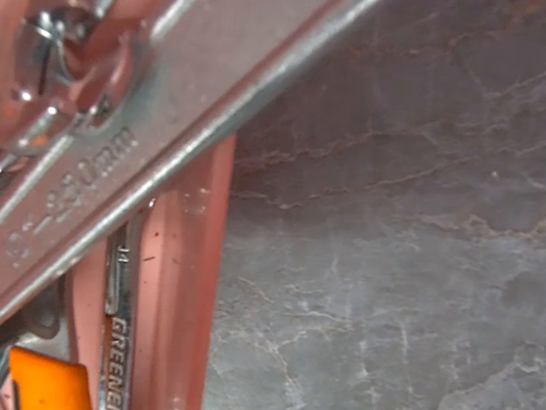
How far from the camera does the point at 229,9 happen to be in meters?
0.082

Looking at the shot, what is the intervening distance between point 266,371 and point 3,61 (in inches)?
5.60

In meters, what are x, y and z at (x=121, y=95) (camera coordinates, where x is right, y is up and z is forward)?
(-0.029, 0.020, 0.086)

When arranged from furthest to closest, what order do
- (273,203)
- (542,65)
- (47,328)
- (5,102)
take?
(542,65) → (273,203) → (47,328) → (5,102)

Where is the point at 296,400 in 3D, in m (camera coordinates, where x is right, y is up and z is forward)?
(0.009, -0.072, 0.186)

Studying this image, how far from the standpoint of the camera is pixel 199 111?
8.7 centimetres

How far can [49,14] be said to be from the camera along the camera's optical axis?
0.272 feet

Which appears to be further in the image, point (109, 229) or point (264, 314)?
point (264, 314)

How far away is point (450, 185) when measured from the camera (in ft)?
0.644

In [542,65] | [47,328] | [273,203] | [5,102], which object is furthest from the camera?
[542,65]

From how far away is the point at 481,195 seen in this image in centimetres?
19.9

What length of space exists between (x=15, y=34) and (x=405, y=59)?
143mm

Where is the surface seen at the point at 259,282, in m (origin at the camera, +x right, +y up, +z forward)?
(-0.006, -0.028, 0.181)

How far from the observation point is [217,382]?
0.178m

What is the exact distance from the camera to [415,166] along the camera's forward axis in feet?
0.634

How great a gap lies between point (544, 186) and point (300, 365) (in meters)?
0.104

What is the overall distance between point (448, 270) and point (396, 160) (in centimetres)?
4.3

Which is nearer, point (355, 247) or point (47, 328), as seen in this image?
point (47, 328)

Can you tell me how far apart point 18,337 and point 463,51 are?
0.583 ft

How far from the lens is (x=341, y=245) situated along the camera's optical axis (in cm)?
18.8

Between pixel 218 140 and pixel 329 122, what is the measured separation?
102 millimetres

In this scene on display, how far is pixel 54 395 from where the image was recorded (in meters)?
0.117
